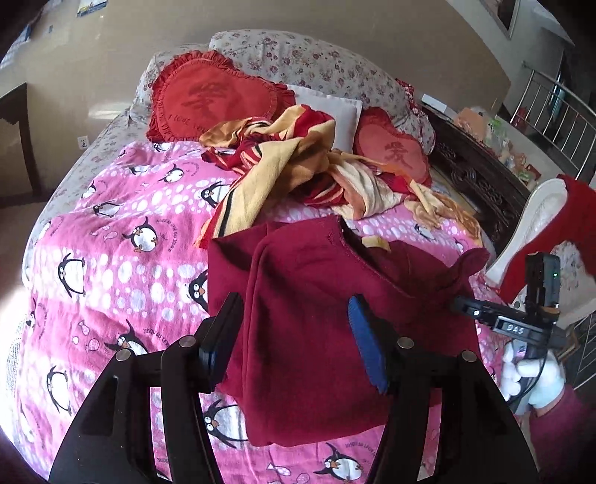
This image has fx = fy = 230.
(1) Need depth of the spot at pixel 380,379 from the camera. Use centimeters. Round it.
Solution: 7 centimeters
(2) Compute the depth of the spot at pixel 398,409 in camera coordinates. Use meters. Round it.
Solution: 0.05 meters
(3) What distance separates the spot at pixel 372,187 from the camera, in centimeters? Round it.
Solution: 37 centimeters
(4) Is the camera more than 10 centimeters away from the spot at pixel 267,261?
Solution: Yes
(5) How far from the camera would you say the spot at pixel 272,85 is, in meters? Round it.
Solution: 0.56 meters
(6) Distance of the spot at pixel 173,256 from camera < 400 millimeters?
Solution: Yes
